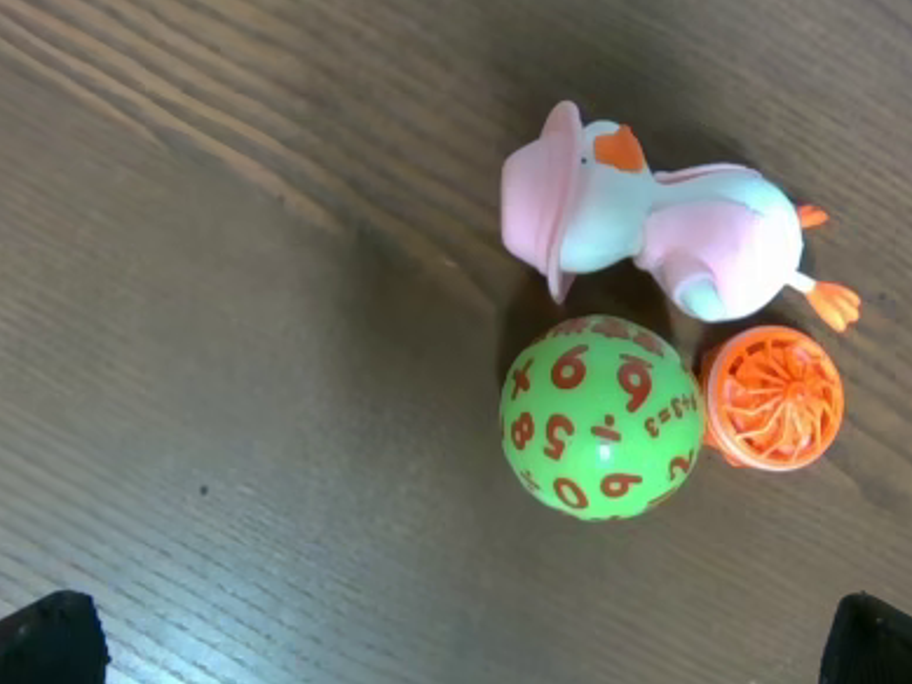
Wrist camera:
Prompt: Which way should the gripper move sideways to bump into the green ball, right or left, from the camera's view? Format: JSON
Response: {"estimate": "right"}

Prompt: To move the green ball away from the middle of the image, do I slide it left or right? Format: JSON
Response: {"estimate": "right"}

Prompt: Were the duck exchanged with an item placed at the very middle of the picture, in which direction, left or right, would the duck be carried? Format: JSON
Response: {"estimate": "left"}

